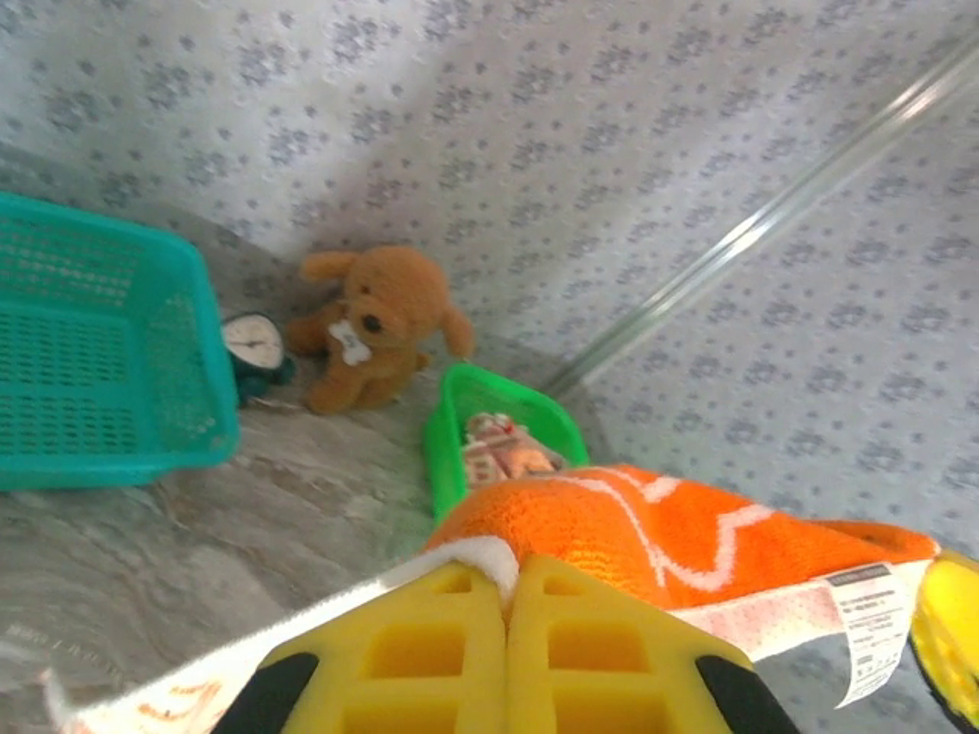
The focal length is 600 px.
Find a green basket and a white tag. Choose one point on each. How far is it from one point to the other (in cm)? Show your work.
Green basket: pixel (117, 383), depth ≈ 58.2 cm
White tag: pixel (355, 350), depth ≈ 70.2 cm
Difference across the image ≈ 20.9 cm
Depth difference = 70.2 − 58.2 = 12.0 cm
Straight-line distance = √(difference across the image² + depth difference²) = √(20.9² + 12.0²) = 24.1 cm
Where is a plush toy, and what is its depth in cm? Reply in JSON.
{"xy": [395, 302], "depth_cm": 65.2}
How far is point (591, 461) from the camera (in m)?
1.017
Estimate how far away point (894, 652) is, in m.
0.186
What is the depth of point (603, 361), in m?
1.037
